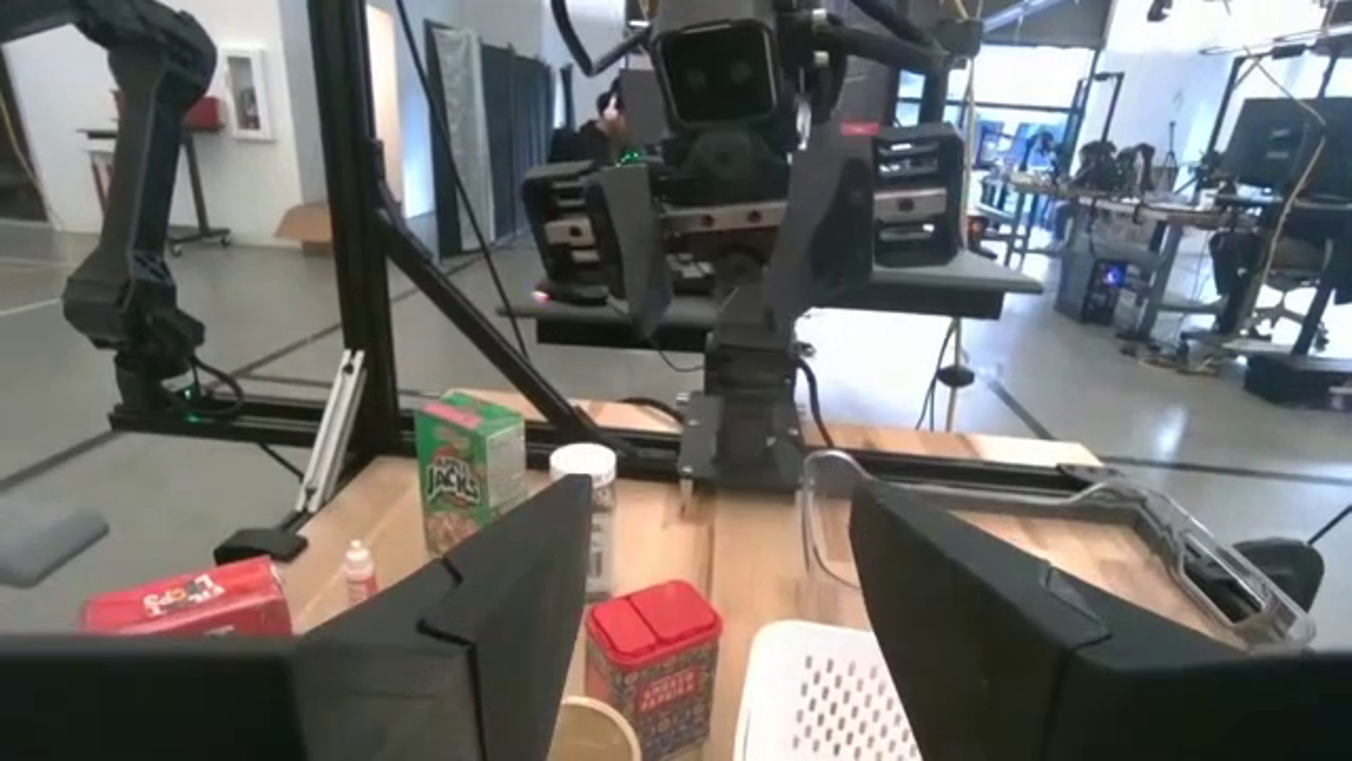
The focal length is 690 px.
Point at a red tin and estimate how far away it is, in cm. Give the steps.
Position in the image: (649, 660)
Edge pixels: (588, 670), (715, 670)
Apparent size = 715 - 588 = 127 px
Physical size ~ 6.7 cm
Distance = focal length * physical size / apparent size = 690 * 6.7 / 127 = 36.4 cm
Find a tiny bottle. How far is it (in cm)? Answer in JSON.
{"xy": [362, 571], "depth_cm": 46.0}
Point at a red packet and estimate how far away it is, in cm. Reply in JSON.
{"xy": [191, 603], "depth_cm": 29.4}
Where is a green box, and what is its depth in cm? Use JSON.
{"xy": [467, 480], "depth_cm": 49.0}
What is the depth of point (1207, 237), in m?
4.041
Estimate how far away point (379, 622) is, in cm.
6.1
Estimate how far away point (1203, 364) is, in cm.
386.3
